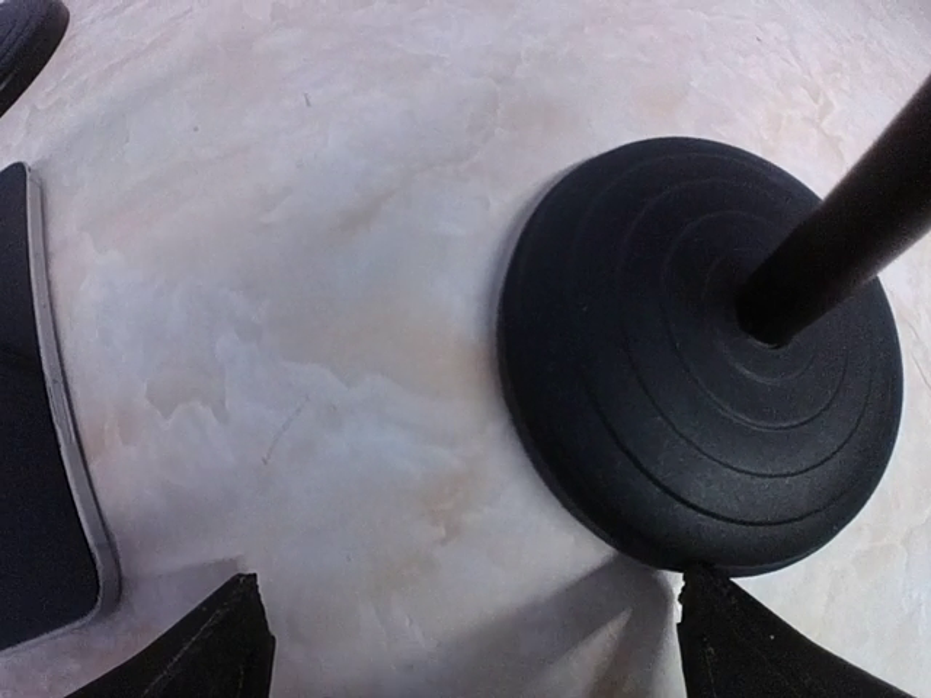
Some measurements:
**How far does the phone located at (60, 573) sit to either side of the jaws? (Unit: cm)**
left: 9.8

